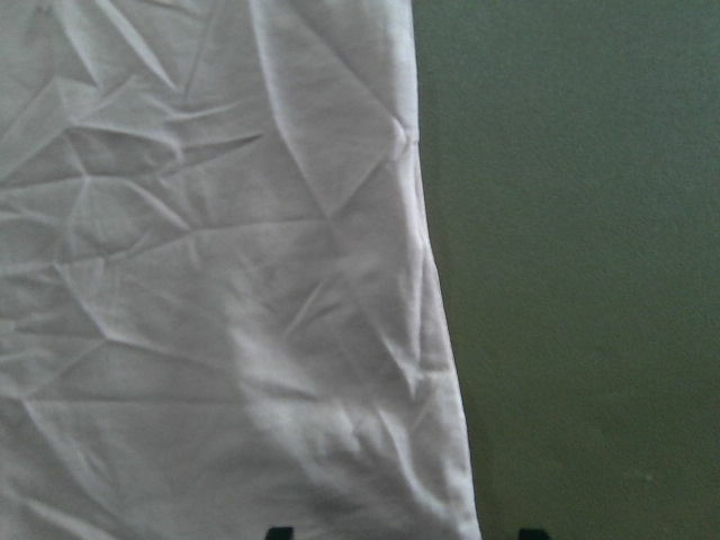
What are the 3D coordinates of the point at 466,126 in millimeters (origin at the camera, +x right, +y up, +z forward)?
(32, 43, 158)

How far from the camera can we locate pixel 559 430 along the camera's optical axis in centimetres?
15.1

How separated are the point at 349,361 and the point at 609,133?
10.3 cm

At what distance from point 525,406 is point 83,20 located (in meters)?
0.182

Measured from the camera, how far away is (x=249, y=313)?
15.7 centimetres

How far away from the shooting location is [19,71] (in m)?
0.166

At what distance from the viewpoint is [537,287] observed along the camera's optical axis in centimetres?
15.4

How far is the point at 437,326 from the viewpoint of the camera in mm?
154

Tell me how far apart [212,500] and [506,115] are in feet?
0.477

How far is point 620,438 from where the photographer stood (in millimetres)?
150

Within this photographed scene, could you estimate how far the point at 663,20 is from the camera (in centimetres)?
15.7

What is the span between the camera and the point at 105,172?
16.2 cm

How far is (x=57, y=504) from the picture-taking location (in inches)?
6.19

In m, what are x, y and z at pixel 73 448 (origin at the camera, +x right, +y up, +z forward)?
(-0.087, -0.055, 0.158)

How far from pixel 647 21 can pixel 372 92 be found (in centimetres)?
8.6

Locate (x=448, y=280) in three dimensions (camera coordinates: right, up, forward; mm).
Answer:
(26, -4, 155)

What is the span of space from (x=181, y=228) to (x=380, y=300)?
0.213 feet

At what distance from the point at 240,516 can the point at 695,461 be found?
0.133 m
